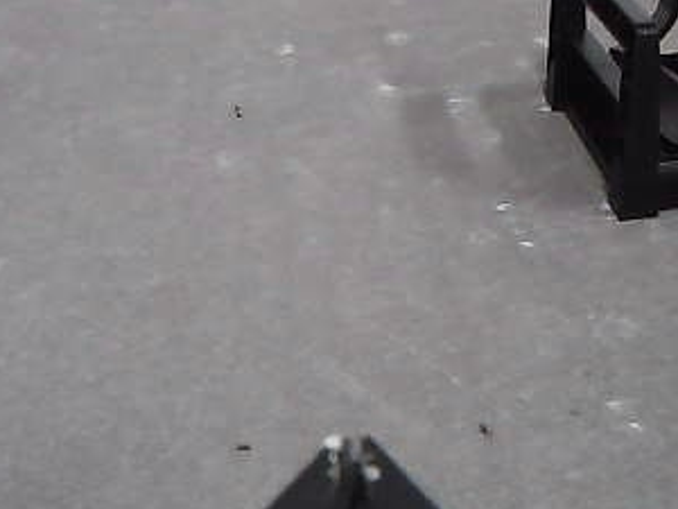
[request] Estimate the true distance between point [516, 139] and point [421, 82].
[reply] About 7.8 cm, straight-line.
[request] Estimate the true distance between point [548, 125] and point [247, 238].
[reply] About 15.6 cm, straight-line.
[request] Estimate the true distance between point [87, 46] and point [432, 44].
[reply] About 19.8 cm, straight-line.
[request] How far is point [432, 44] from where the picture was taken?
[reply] 56.3 cm, roughly.
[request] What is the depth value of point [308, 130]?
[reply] Its depth is about 48.2 cm.
